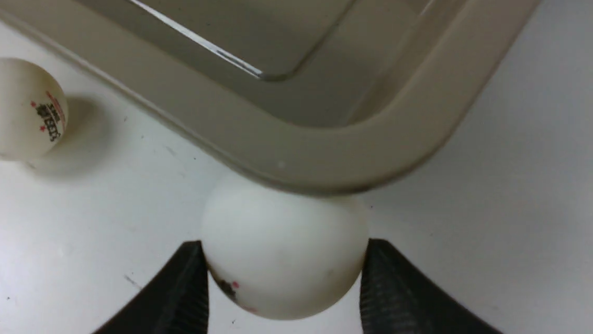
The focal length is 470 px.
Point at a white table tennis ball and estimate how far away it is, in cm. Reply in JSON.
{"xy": [10, 102], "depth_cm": 17.1}
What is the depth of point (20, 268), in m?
0.185
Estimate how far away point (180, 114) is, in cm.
10.4
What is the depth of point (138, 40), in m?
0.112
